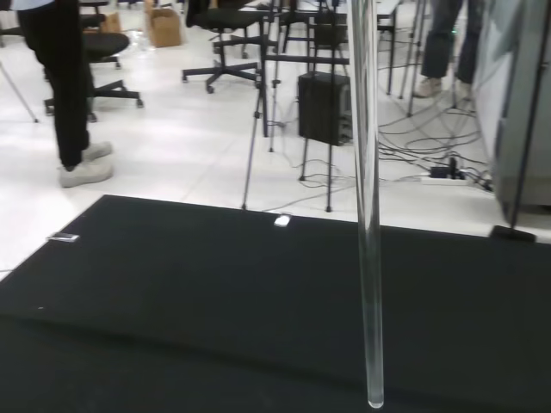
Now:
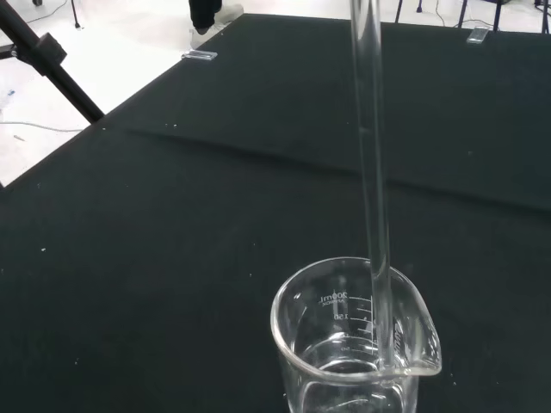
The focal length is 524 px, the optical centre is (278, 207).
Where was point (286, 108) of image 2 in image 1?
[136, 288]
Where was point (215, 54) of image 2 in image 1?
[78, 236]
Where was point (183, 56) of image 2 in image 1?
[49, 237]
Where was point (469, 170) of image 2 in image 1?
[267, 338]
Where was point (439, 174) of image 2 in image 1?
[246, 342]
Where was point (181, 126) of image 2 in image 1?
[48, 308]
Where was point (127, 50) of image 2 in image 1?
out of view
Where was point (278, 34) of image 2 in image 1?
[133, 217]
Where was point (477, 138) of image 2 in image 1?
[275, 309]
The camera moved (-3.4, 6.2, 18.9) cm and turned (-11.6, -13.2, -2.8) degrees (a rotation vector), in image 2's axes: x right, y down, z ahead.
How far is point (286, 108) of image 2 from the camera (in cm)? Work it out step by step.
Match in image 1: (136, 288)
Lens distortion: small
Corrected for the turn = (136, 288) rotated by (11.6, 13.2, 2.8) degrees = (260, 176)
Parallax in y = 176 - 108 = 68 px
Pixels from centre = 176 - 207 = -31 px
Depth = (focal length * move down - pixels from centre * move ahead) / parallax = (524 * 6.2 - (-31) * 18.9) / 68 = (3248.8 - (-585.9)) / 68 = 3834.7 / 68 = 56.4 cm
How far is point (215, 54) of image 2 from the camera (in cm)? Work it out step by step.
Match in image 1: (78, 236)
Lens distortion: small
Corrected for the turn = (78, 236) rotated by (11.6, 13.2, 2.8) degrees = (208, 124)
Parallax in y = 124 - 54 = 70 px
Pixels from centre = 124 - 207 = -83 px
Depth = (focal length * move down - pixels from centre * move ahead) / parallax = (524 * 6.2 - (-83) * 18.9) / 70 = (3248.8 - (-1568.7)) / 70 = 4817.5 / 70 = 68.8 cm
